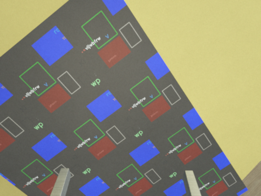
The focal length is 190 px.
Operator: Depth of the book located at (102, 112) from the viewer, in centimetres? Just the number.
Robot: 14.6
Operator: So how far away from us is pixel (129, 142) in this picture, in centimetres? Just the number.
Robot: 15.7
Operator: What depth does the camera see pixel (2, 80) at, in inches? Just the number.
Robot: 5.1
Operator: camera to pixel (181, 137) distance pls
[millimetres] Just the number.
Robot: 162
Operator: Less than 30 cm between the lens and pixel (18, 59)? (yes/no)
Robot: yes
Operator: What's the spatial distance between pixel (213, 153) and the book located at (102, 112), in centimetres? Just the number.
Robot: 10.8
